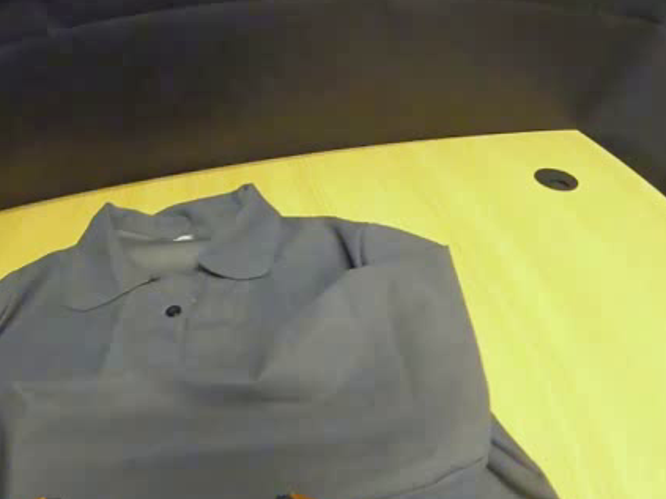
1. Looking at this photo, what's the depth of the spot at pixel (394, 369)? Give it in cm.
33.1 cm
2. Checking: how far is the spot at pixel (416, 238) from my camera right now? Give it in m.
0.459 m
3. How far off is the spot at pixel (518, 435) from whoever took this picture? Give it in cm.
29.7 cm
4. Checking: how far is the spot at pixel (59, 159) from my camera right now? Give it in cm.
53.7 cm
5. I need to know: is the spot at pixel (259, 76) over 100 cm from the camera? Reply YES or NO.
NO
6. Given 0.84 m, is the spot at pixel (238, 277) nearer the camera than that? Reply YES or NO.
YES
